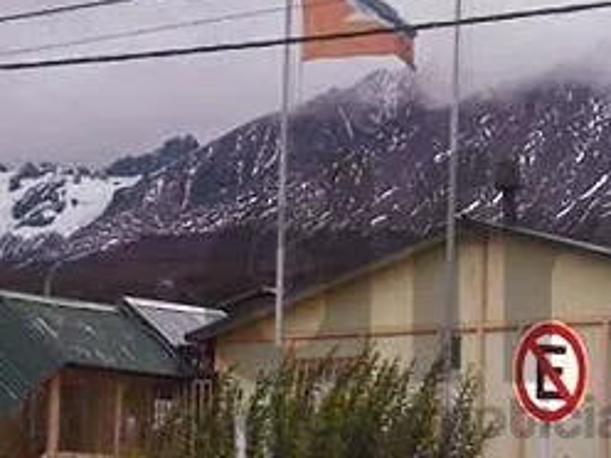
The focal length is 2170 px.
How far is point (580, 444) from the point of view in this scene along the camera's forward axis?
96.2 feet

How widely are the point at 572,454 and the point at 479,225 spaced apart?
3.66m

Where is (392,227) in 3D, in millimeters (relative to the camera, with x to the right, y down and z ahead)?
(2832, -41, 70245)

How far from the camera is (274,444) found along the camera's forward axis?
20138mm

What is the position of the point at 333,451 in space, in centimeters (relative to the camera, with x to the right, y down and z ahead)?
(26, 202, 1965)

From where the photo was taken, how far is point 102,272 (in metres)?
76.0

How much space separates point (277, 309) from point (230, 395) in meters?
11.0

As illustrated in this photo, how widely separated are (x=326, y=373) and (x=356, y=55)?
10203 mm

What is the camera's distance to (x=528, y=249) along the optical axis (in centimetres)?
3058

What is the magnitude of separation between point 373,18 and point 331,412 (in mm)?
13251

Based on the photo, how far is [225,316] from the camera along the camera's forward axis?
33198mm

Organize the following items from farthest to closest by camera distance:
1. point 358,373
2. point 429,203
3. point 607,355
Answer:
1. point 429,203
2. point 607,355
3. point 358,373

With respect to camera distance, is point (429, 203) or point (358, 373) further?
point (429, 203)

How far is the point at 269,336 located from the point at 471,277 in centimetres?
358

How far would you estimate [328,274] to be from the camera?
110ft

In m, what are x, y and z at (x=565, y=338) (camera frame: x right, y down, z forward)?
(1.84, 0.77, 15.26)

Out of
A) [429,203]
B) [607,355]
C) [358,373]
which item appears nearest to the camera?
[358,373]

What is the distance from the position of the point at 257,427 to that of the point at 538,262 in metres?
10.9

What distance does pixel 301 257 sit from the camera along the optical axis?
53.9m

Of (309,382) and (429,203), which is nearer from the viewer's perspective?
(309,382)

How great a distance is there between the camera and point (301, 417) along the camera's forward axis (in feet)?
65.7

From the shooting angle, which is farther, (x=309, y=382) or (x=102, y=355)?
(x=102, y=355)

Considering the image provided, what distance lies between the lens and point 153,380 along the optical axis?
32.0m
